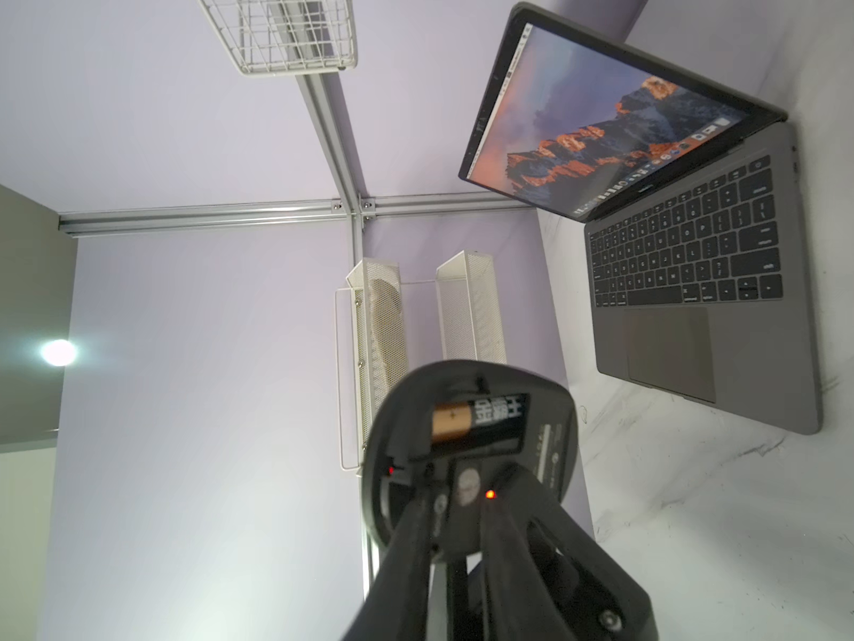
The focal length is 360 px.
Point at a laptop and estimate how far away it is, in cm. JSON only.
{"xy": [607, 137], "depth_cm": 33.4}
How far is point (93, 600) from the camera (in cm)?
59.6
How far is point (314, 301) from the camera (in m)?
0.72
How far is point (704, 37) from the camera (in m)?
0.32
